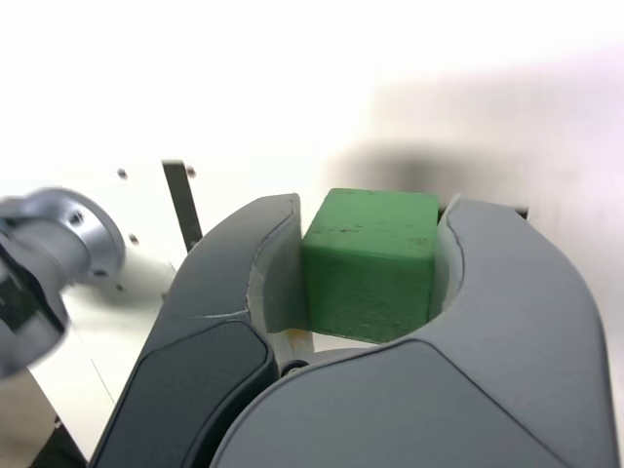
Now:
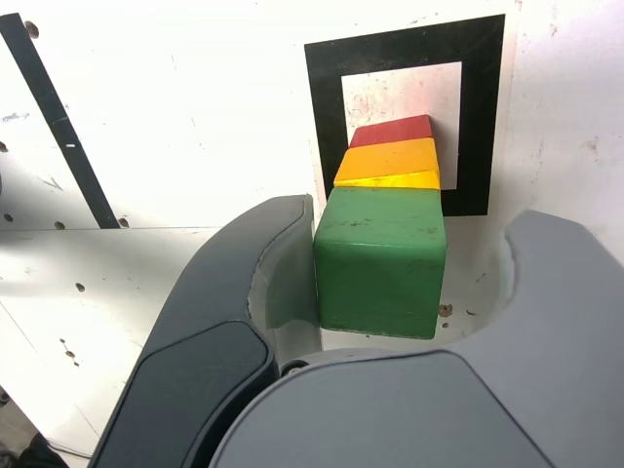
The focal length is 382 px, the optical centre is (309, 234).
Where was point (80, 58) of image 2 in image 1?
[224, 194]
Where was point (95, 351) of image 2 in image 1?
hidden
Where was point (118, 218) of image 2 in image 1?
hidden
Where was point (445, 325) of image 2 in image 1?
hidden
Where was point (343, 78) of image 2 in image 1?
hidden
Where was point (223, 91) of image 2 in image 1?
hidden
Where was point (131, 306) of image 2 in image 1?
hidden
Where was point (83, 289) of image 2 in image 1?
hidden
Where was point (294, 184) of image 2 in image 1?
hidden
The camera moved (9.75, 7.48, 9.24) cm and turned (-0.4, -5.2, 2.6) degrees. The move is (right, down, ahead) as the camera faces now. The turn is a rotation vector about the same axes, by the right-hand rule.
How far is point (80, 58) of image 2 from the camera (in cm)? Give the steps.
In image 1: (224, 194)
Lens distortion: small
Without the rotation = (224, 194) rotated by (0.4, 5.2, -2.6) degrees = (258, 195)
Shift in x = 258 - 80 = 178 px
Pixels from centre = 258 - 309 = -51 px
Depth = (focal length * move right - pixels from centre * move ahead) / shift = (382 * 9.75 - (-51) * 9.24) / 178 = (3724.5 - (-471.24)) / 178 = 4195.74 / 178 = 23.6 cm
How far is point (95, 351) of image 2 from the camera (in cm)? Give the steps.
In image 1: hidden, so can't triangulate
Depth by eye: about 40.4 cm
